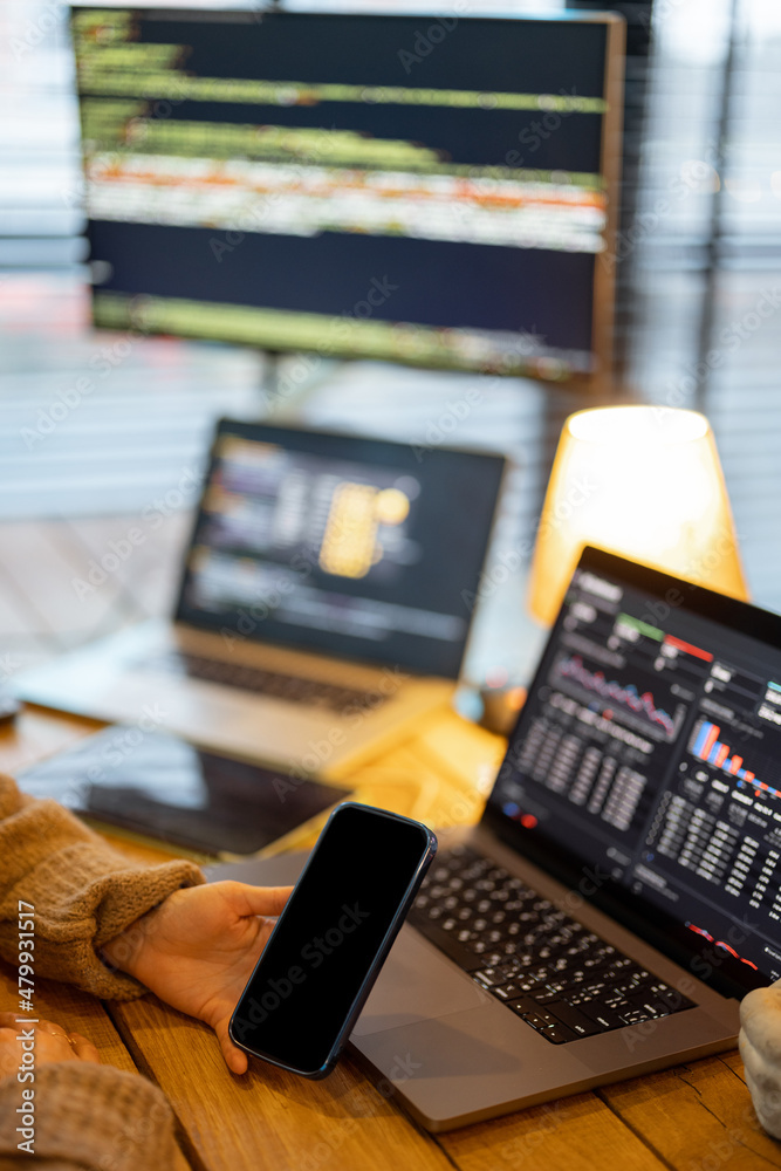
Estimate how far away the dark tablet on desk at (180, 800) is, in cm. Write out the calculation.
Opposite edges: (17, 780), (345, 796)
Actual span ≈ 32.3 cm
Span in the image = √((345 - 17)² + (796 - 780)²) = 328 px
Focal length ≈ 1100 px
Distance from the camera = focal length × actual span / span in the image = 1100 × 32.3 / 328 = 108.3 cm
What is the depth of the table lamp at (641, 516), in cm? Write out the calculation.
Opposite edges: (529, 588), (747, 588)
Actual span ≈ 21.5 cm
Span in the image = 747 - 529 = 218 px
Distance from the camera = focal length × actual span / span in the image = 1100 × 21.5 / 218 = 108.5 cm
